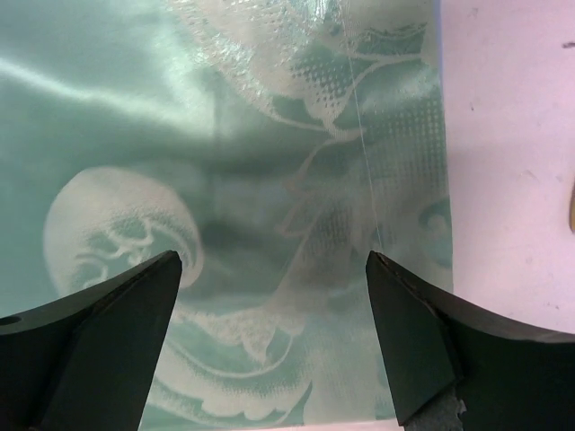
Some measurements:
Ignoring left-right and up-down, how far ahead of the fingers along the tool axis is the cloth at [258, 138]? Around 31 mm to go.
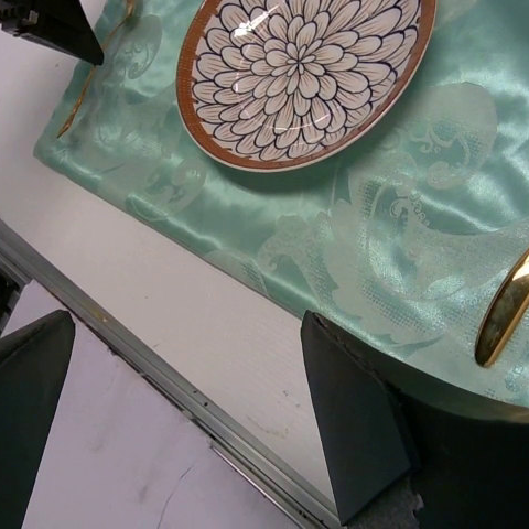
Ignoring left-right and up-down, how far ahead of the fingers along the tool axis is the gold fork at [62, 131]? Around 367 mm to go.
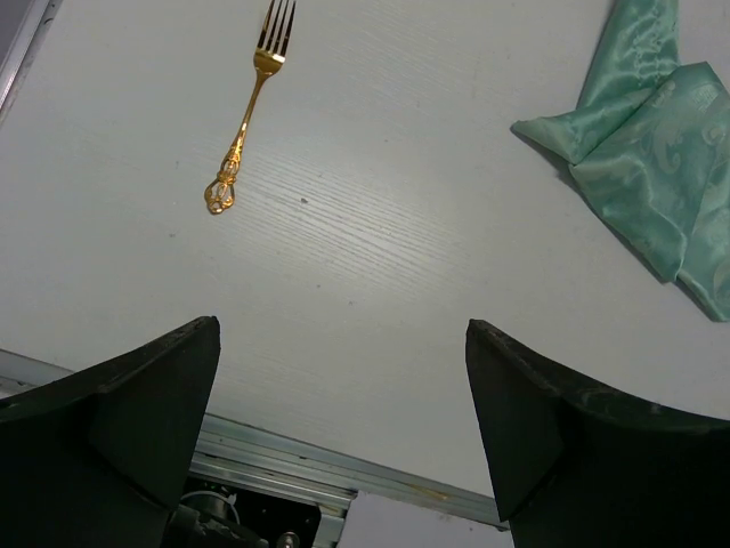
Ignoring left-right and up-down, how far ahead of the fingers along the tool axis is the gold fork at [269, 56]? Around 339 mm to go.
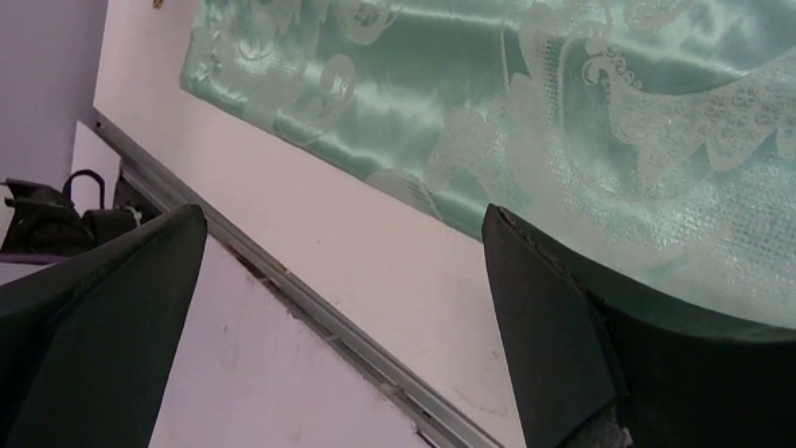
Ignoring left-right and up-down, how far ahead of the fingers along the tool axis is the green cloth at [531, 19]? Around 145 mm to go.
